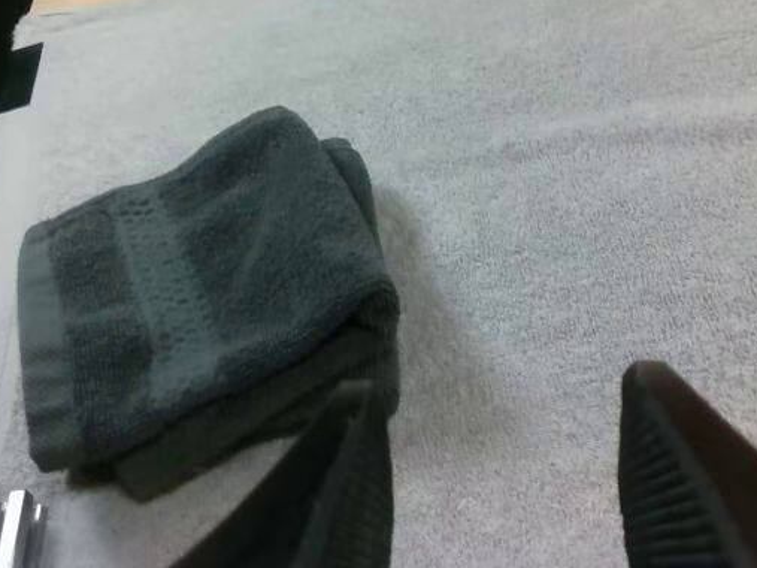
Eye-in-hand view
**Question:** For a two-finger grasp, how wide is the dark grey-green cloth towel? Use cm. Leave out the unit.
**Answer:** 14.2

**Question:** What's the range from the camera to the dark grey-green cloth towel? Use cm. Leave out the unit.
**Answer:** 37.9

